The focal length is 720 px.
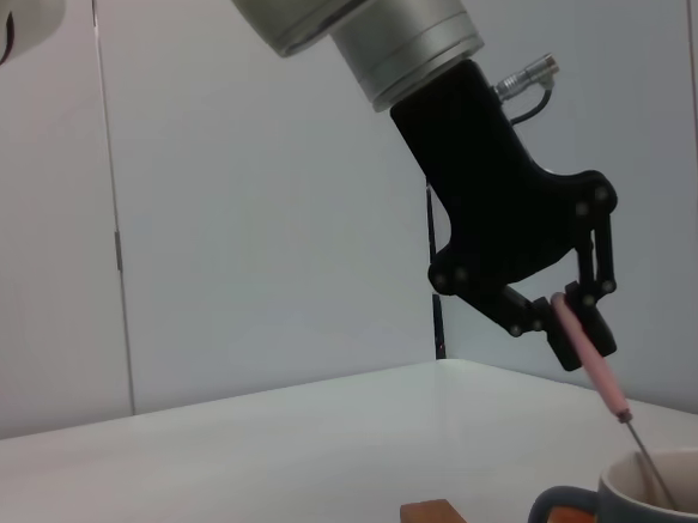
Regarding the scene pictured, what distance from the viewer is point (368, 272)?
3.157ft

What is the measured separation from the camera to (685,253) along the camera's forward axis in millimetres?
659

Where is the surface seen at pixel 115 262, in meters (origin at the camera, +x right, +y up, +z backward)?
(-0.266, -0.001, -0.832)

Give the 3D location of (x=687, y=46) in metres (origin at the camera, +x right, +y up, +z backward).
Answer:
(0.299, 0.190, -0.643)

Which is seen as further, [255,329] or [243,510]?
[255,329]

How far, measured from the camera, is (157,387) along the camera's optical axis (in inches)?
33.38

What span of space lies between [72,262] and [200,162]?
0.186 m

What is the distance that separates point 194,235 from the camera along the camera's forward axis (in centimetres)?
86.7

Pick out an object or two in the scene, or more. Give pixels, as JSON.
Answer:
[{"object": "pink spoon", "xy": [594, 366]}, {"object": "cup", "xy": [663, 508]}]

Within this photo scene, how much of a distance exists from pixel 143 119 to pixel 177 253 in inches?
6.30

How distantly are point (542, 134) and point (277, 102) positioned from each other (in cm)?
32.7

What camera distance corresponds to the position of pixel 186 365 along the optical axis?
862mm

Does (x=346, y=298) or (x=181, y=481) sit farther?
(x=346, y=298)

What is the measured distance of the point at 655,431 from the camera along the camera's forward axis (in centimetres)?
61.6

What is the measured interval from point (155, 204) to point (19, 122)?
0.164m

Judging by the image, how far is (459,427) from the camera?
66.8 centimetres

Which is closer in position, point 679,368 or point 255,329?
point 679,368

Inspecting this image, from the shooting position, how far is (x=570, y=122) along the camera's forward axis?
2.538 feet
